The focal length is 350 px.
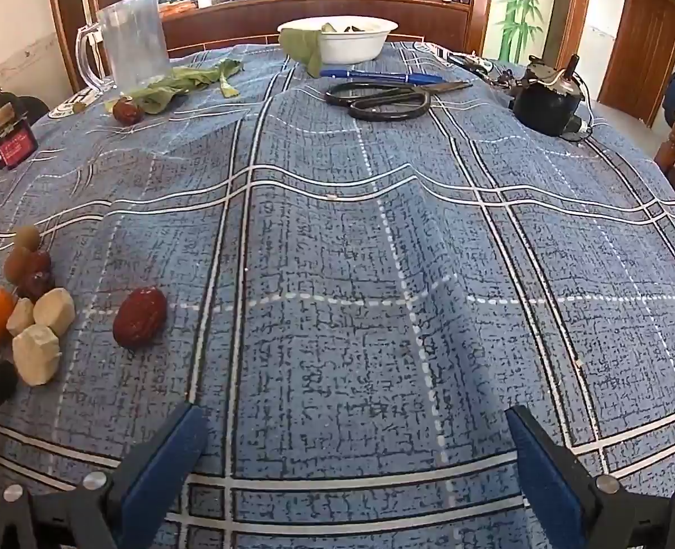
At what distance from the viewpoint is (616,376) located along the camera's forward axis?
109 millimetres

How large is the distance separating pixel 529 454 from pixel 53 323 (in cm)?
19.7

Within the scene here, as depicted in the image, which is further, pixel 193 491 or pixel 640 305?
pixel 640 305

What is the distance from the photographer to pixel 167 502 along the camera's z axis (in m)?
0.069

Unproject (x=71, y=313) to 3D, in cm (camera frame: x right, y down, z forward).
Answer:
(-13.1, 1.5, 13.3)

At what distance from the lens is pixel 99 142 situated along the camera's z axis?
265 mm

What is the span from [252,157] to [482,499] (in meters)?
0.198

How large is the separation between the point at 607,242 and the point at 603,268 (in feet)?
0.098

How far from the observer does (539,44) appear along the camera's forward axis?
0.703 m

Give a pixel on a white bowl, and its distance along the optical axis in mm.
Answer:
(339, 40), 328 mm

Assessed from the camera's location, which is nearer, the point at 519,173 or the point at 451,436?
the point at 451,436

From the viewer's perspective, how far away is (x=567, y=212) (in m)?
0.182

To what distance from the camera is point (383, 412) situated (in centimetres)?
10.7

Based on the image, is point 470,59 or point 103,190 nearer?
point 103,190

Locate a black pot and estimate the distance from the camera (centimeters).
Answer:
[547, 99], 23.5 centimeters

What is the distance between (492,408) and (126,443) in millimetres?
131

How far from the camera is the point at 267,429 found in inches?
4.08

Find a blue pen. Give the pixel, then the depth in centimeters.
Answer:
(384,76), 32.4 centimeters

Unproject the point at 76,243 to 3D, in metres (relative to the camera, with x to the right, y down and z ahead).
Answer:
(-0.162, -0.024, 0.169)

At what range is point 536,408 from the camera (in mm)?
105
